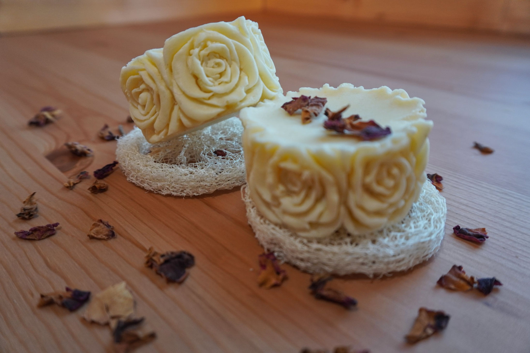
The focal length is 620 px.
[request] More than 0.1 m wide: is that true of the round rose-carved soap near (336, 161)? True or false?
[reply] False.
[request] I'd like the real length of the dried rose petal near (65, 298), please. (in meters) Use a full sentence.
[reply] Along its longest axis, the dried rose petal near (65, 298) measures 0.020 m.
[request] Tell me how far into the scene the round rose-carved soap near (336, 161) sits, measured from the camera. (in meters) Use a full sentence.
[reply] Measured from the camera, the round rose-carved soap near (336, 161) is 0.233 m away.
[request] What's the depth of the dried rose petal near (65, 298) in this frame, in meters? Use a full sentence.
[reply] Relative to the camera, the dried rose petal near (65, 298) sits at a depth of 0.244 m.
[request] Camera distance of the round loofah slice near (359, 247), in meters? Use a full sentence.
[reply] The depth of the round loofah slice near (359, 247) is 0.247 m.
